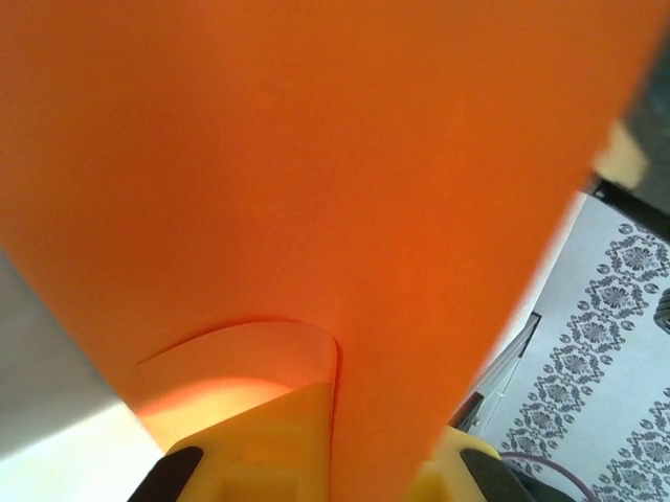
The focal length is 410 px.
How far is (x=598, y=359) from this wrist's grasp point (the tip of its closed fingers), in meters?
0.628

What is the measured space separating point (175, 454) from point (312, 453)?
2.1 centimetres

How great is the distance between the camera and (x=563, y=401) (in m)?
0.625

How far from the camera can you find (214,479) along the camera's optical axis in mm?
56

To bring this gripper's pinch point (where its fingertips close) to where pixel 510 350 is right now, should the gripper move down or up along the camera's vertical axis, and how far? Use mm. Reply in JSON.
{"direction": "down", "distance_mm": 91}

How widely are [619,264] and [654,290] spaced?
0.163ft

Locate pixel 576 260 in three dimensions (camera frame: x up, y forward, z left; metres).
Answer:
(-0.009, 0.565, -0.343)

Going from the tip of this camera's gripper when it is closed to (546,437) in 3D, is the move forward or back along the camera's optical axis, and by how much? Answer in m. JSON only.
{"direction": "forward", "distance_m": 0.561}

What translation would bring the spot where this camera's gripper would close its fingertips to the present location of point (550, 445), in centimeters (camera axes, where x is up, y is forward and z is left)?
(-27.2, 56.1, -35.6)

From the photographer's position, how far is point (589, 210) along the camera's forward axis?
21.10 inches

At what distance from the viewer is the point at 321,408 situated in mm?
77

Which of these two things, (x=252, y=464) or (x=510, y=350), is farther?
(x=510, y=350)

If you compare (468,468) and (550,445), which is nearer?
(468,468)

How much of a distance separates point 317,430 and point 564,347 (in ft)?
2.139

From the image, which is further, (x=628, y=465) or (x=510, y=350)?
(x=628, y=465)

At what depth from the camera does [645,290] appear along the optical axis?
522mm

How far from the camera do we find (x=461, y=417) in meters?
0.430

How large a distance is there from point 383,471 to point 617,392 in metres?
0.671

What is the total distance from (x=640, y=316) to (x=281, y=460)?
0.630m

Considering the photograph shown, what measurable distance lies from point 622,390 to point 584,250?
0.205m

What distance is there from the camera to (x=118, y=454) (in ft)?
0.356

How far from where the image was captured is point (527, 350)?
64.4 cm

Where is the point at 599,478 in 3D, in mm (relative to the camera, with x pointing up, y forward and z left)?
(-340, 618, -411)

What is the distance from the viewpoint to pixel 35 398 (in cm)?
8.6

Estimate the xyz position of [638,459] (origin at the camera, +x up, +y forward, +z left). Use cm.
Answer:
(-29.1, 57.8, -43.9)

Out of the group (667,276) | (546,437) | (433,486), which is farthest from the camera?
(546,437)

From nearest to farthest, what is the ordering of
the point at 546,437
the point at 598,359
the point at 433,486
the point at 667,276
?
the point at 433,486 < the point at 667,276 < the point at 598,359 < the point at 546,437
